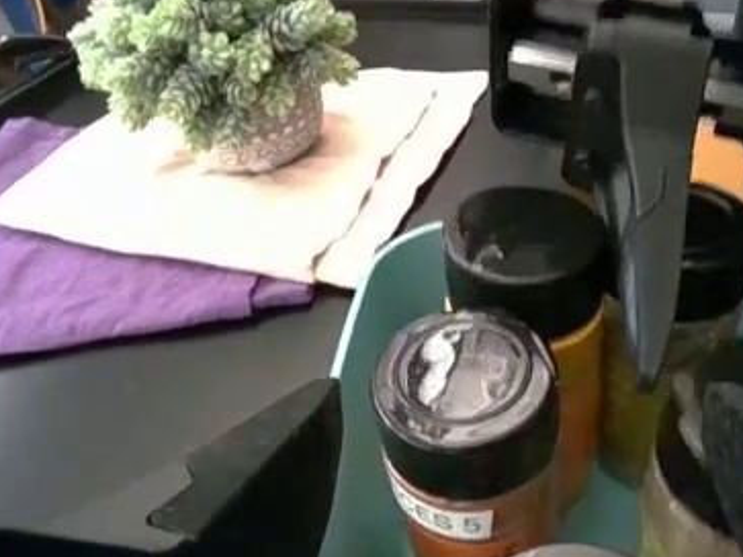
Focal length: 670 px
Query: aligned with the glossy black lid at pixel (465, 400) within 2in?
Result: Yes.
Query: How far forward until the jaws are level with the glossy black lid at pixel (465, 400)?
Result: Approximately 0.037m.
